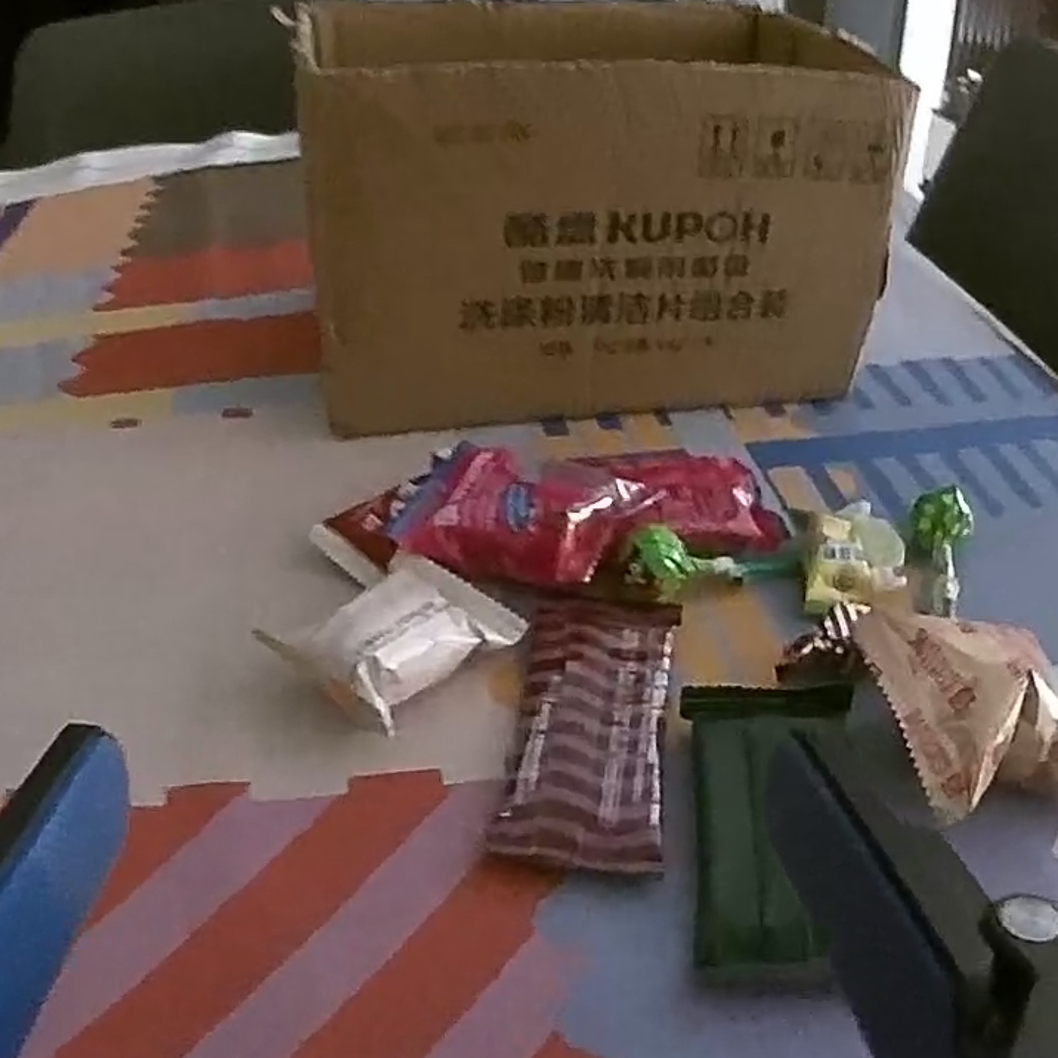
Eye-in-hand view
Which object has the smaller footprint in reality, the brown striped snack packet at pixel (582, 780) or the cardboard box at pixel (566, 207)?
The brown striped snack packet.
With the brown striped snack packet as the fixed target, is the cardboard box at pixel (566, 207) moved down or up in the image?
Down.
